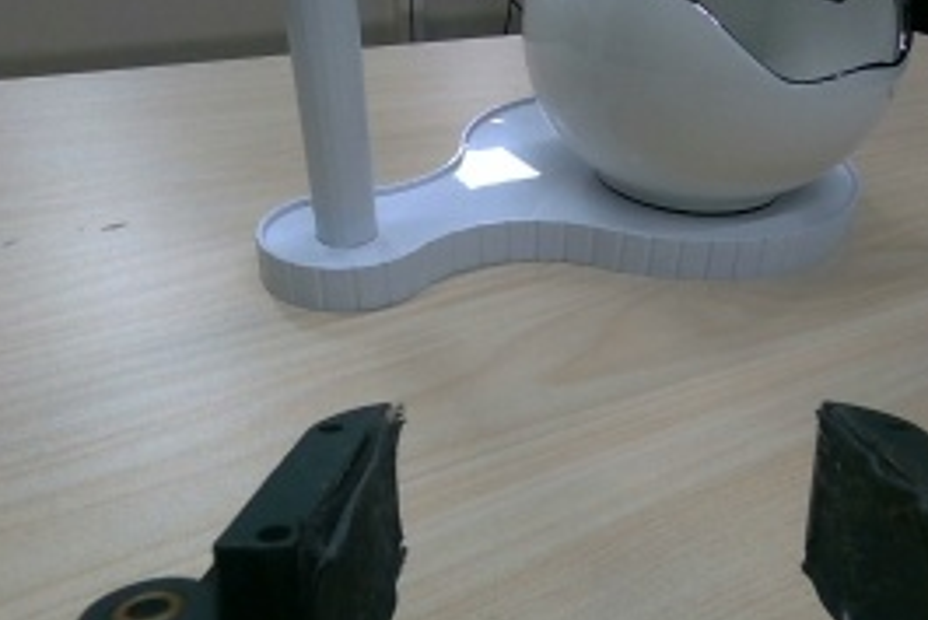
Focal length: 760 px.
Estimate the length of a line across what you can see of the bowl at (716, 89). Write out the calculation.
Physical span ≈ 11.8 cm
Opposite edges: (537, 98), (891, 98)
Span in the image = 891 - 537 = 354 px
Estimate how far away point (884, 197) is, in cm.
34.1
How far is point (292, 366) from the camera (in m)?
0.218
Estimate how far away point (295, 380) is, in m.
0.212
